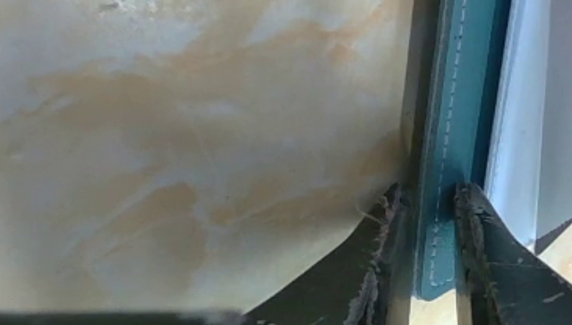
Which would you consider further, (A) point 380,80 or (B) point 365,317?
(A) point 380,80

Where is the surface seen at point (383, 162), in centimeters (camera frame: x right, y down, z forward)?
(2.1, 0.0, 14.5)

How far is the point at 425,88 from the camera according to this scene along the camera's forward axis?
0.468 ft

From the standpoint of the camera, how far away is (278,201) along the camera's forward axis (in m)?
0.132

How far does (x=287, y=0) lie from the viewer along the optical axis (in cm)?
11.5

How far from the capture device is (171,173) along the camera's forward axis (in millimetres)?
117

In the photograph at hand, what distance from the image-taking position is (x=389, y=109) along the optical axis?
139mm

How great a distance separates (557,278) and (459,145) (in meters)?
0.057

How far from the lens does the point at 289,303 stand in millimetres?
84

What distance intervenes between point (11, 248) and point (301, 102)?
0.051 metres

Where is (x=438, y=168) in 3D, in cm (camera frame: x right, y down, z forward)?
(3.3, 0.1, 14.3)

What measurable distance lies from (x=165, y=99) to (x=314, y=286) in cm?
4.0

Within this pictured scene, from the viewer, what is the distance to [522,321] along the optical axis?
0.073 metres

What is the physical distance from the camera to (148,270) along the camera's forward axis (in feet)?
0.403

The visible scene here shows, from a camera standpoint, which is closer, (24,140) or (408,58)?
(24,140)

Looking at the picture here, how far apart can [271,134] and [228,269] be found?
0.027 m

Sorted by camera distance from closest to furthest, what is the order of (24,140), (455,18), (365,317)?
1. (365,317)
2. (24,140)
3. (455,18)

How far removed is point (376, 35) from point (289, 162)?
29mm

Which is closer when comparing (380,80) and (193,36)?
(193,36)

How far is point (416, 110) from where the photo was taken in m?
0.144

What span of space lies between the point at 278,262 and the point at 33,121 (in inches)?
2.19

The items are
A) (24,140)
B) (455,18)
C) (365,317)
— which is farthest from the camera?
(455,18)

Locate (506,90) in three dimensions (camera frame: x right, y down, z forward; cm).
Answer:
(4.6, -1.5, 13.6)
